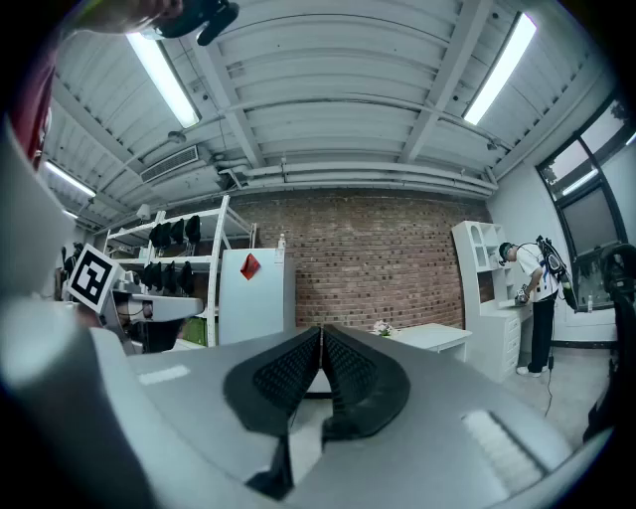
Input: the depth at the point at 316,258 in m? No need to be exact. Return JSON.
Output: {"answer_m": 1.7}
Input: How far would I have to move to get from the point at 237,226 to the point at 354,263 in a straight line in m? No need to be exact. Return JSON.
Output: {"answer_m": 1.3}
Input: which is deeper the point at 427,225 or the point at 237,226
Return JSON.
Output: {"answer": "point at 427,225"}
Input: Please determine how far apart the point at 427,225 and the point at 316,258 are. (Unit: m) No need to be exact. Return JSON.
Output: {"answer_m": 1.5}
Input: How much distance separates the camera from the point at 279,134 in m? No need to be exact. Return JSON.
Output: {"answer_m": 1.5}
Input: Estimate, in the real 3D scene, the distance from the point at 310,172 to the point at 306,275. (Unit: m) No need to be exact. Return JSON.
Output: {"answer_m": 1.2}
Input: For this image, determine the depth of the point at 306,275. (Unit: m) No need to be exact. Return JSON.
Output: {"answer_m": 1.6}
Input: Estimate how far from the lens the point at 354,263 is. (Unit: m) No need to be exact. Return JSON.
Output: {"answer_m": 1.6}
